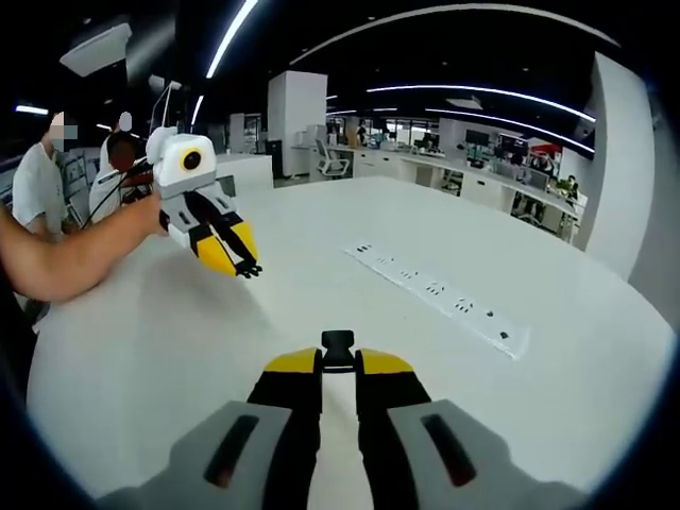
Can you tell if the long white power strip at <435, 288> is more than 25 in away from the camera?
Answer: no
Which is at less depth: the spot at <197, 307> or the spot at <309, 150>?
Answer: spot at <197, 307>
Is the distance from the camera to the spot at <340, 439> greater than the distance to the spot at <434, 222>?
Answer: no
How far from the camera would you say the spot at <415, 123> is, in inches? Number only.
Answer: 180.5
Where along the depth axis is the spot at <346, 166>, counting from the camera, in inches? Number only.
Answer: 123.3
